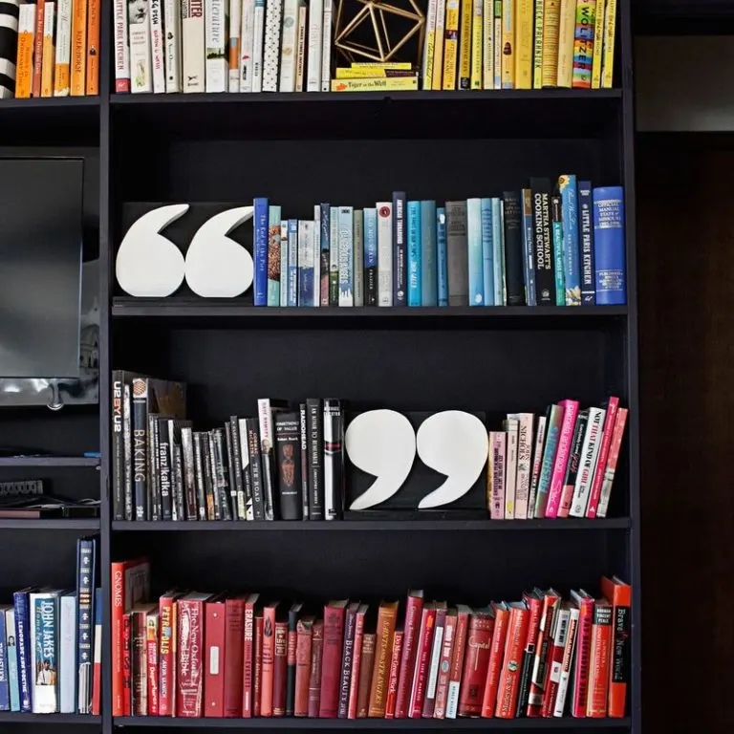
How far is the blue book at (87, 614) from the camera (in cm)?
181.1
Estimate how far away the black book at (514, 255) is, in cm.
181.2
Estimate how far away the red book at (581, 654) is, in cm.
175.8
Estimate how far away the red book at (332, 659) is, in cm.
179.0
